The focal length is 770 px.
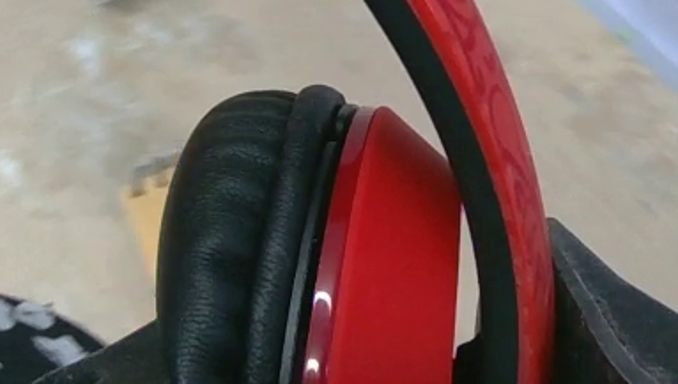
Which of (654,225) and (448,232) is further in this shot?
(654,225)

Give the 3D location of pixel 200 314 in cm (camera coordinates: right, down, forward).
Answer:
(-1.4, 1.3, 8.2)

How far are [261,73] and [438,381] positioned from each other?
367 mm

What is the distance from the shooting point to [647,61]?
1.638 ft

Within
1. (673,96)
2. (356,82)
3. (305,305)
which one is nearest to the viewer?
(305,305)

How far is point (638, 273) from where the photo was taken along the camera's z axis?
464mm

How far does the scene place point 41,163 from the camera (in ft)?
1.327

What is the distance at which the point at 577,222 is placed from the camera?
46.2 centimetres

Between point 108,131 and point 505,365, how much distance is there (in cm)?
35.7

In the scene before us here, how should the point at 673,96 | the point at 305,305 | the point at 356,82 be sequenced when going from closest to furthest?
the point at 305,305 < the point at 356,82 < the point at 673,96

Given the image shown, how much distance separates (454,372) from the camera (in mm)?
93

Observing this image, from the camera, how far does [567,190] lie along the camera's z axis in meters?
0.466

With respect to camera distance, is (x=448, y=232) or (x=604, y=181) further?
(x=604, y=181)

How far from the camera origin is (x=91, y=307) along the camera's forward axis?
0.396m

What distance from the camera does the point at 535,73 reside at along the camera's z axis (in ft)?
1.566

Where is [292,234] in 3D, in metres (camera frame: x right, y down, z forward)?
(-0.005, 0.005, 0.087)

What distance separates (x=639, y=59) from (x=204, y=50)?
0.285 meters

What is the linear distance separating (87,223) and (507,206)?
34.7 centimetres

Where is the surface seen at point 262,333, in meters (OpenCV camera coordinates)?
(-0.008, 0.014, 0.081)

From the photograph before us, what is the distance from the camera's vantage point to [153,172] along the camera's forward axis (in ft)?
1.351

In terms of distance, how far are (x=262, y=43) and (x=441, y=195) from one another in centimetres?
35.9

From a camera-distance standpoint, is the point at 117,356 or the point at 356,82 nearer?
the point at 117,356
